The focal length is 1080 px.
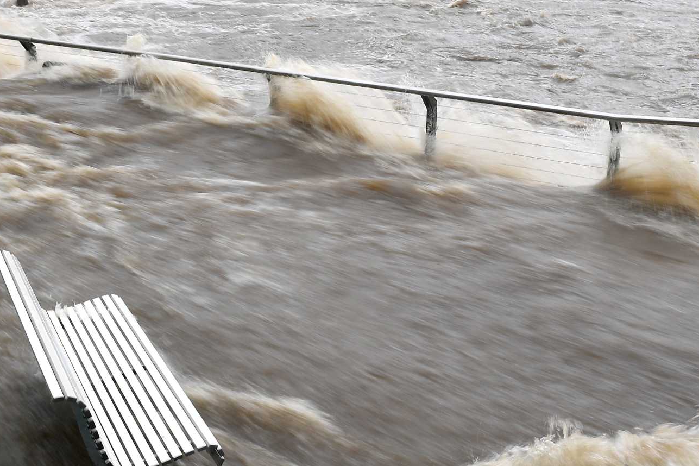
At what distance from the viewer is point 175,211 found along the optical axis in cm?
821

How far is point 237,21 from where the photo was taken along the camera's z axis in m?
21.6

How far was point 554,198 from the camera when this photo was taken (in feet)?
29.3

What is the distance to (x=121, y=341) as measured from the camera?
16.9 feet

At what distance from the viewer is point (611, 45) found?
19.5 metres

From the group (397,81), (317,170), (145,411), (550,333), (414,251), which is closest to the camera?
(145,411)

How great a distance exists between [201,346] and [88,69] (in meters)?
7.65

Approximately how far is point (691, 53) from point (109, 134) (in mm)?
11989

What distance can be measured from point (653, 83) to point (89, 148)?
371 inches

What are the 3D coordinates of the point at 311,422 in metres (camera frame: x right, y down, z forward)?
(-0.18, 0.89, 5.13)

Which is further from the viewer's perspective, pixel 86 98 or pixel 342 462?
pixel 86 98

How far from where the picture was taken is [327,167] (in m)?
9.65

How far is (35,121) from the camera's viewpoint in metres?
10.5

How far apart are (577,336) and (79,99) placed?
7.24 m

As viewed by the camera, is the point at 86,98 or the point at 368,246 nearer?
the point at 368,246

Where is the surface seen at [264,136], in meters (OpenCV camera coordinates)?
(-0.84, -0.95, 10.53)

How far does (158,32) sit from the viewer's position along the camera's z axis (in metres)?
19.9

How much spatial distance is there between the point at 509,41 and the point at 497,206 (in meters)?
11.7

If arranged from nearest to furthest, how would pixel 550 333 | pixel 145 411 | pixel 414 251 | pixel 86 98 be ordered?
pixel 145 411 → pixel 550 333 → pixel 414 251 → pixel 86 98

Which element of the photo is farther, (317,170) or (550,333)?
(317,170)

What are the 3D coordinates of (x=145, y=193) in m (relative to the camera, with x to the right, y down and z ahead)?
(-1.64, -0.32, 8.66)

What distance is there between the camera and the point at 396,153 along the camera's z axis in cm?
1006

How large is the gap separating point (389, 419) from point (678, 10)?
21497 millimetres
